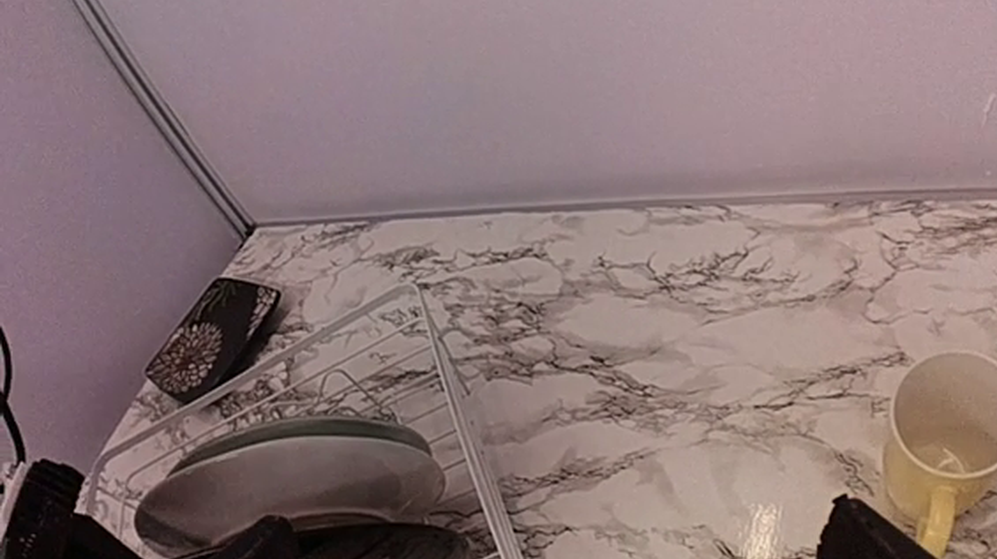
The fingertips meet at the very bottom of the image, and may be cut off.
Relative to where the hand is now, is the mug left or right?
right
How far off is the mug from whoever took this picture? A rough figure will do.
about 305 millimeters
